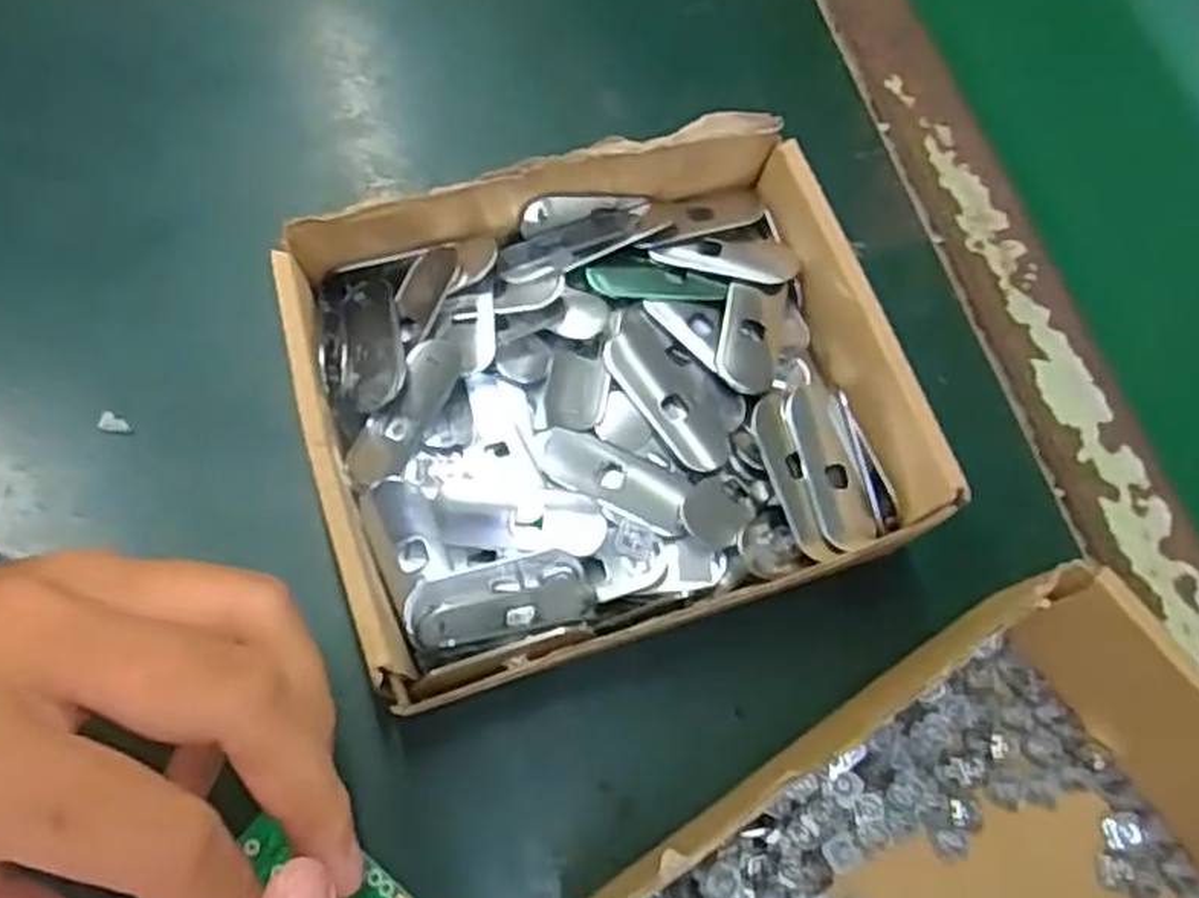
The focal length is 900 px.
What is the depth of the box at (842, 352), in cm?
27.7
